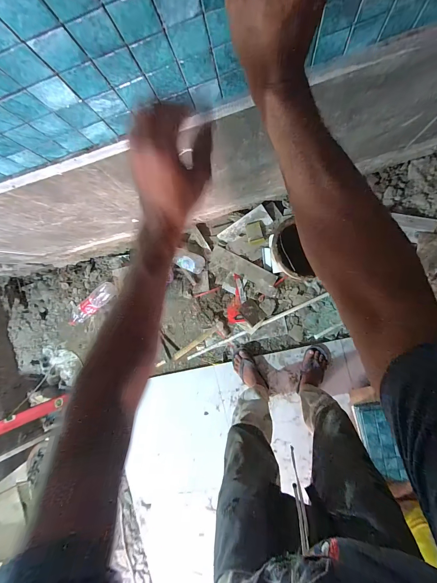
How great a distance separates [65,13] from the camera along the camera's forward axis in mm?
290

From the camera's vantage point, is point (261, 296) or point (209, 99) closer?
point (209, 99)

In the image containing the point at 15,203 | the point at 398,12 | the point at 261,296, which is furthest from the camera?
the point at 261,296

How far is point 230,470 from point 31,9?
90.2cm

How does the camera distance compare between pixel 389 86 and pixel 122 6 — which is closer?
pixel 122 6

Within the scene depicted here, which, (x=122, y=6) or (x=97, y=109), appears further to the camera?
(x=97, y=109)

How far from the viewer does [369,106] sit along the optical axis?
2.101ft

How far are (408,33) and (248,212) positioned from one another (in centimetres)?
84.4

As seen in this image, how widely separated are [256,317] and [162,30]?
1.087 m

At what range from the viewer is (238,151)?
68.5cm

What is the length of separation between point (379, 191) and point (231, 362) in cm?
102.4

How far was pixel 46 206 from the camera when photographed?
2.356 feet

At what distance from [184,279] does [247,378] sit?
57.2 centimetres

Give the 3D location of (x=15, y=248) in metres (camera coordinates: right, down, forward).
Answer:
(-0.786, -0.166, 1.033)

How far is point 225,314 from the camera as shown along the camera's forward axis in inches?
51.82

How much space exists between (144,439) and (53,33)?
158.5 centimetres

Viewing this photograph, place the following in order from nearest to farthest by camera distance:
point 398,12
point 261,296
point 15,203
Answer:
point 398,12
point 15,203
point 261,296

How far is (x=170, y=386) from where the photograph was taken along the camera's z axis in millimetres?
1382

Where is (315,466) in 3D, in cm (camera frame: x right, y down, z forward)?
(26.3, 47.4, 72.3)

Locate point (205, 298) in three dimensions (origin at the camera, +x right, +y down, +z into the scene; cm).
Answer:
(-6.6, 3.3, 134.7)

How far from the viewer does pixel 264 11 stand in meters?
0.225

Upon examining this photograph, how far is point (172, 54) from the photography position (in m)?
0.366

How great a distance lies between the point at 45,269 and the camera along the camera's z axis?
5.113ft
